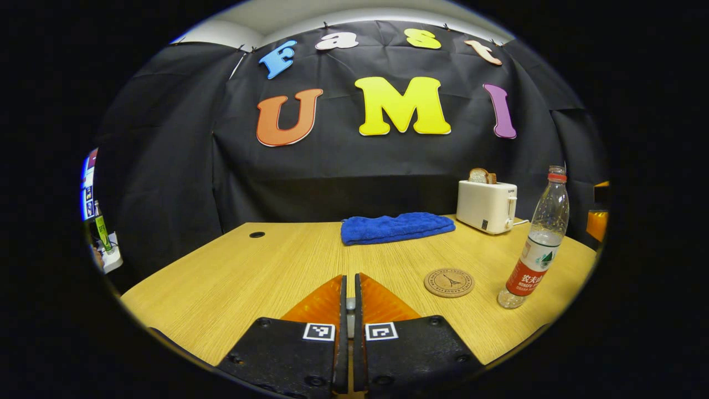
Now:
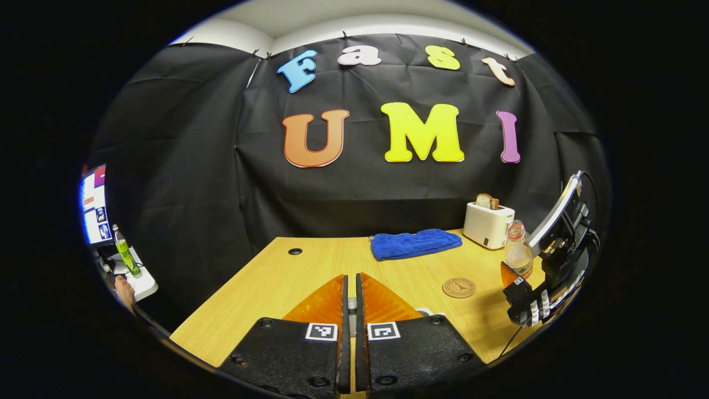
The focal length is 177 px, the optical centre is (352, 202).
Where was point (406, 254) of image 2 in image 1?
[381, 237]
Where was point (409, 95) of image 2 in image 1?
[385, 70]
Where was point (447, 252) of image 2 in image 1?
[436, 237]
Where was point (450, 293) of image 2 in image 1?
[435, 286]
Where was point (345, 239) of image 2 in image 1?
[317, 223]
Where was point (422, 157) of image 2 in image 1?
[401, 129]
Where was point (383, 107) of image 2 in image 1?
[357, 82]
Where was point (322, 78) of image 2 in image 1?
[299, 64]
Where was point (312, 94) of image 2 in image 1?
[289, 78]
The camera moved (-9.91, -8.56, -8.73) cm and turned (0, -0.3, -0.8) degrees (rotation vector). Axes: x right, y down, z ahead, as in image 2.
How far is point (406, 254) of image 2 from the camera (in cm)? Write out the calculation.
Same point in image 1: (381, 237)
Lens distortion: too large to triangulate
Depth ≈ 53.9 cm
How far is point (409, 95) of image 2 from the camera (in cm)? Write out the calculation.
Same point in image 1: (385, 70)
Lens distortion: too large to triangulate
Depth ≈ 62.1 cm
